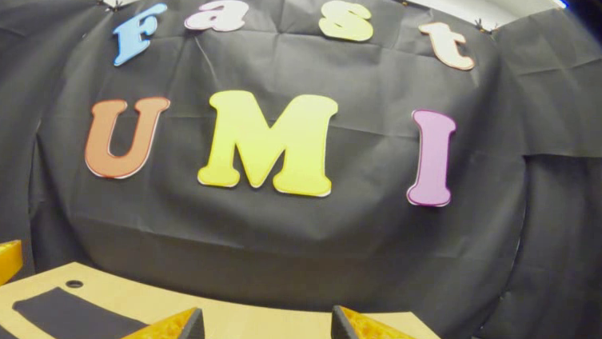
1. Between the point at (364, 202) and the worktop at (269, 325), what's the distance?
approximately 41.7cm
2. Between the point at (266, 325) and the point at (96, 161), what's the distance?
approximately 71.8cm
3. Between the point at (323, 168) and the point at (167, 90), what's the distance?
approximately 55.3cm
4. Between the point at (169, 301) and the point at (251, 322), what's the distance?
approximately 23.8cm
